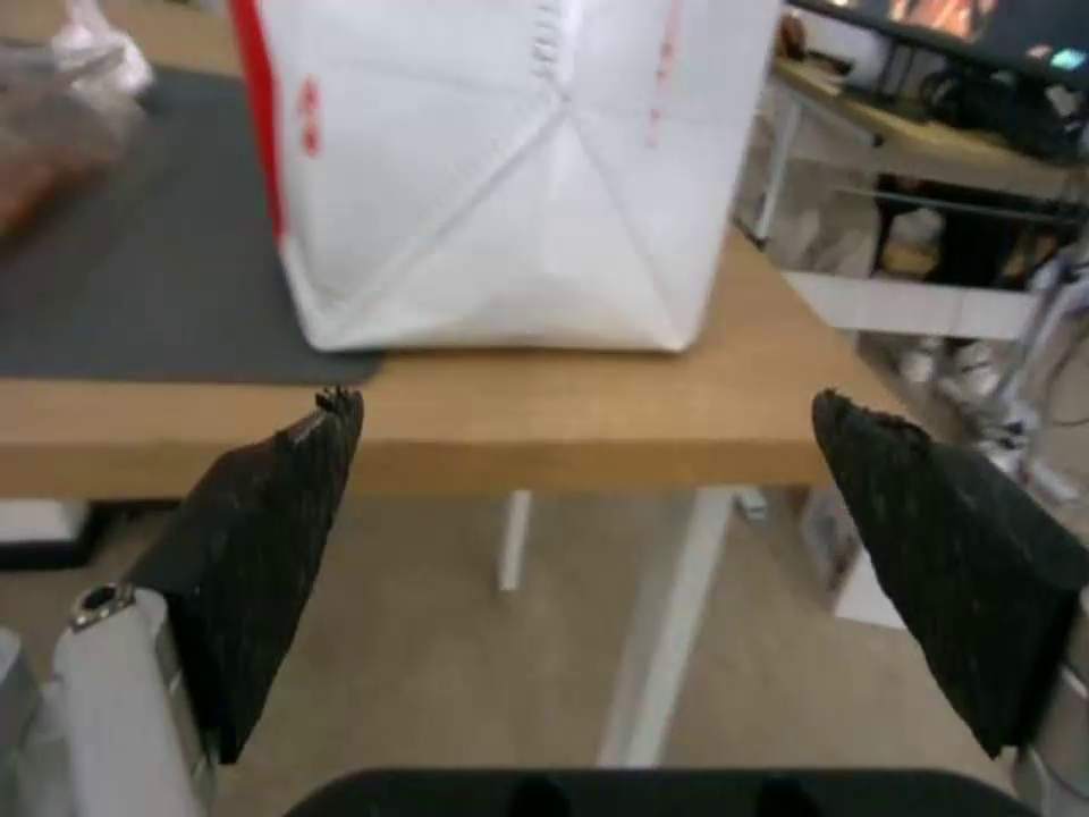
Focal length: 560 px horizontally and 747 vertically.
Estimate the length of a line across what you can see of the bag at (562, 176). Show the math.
True size ≈ 23.6 cm
Opposite edges: (267, 176), (737, 176)
Size in pixels = 737 − 267 = 470 px
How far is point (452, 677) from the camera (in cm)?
113.0
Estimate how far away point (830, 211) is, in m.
1.526
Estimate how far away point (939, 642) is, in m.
0.090
